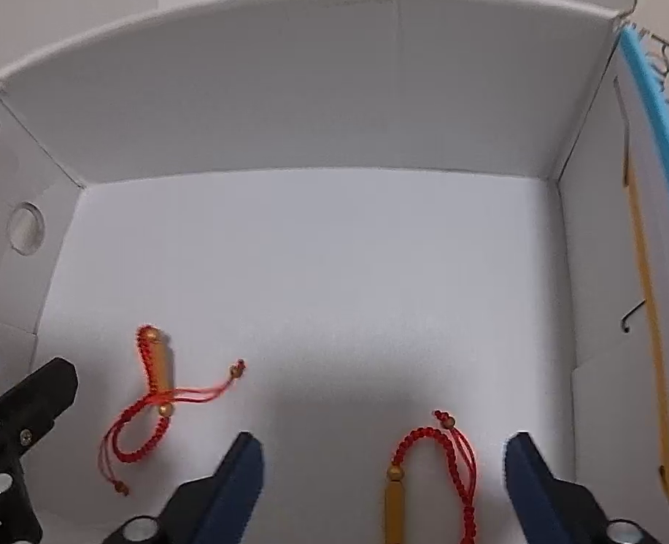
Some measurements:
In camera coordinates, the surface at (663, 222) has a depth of 113 millimeters.
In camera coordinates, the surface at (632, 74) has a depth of 131 millimeters.
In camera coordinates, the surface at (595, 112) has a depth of 173 millimeters.
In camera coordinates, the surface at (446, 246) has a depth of 232 millimeters.
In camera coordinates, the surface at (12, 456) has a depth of 102 millimeters.
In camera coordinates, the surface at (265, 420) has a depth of 208 millimeters.
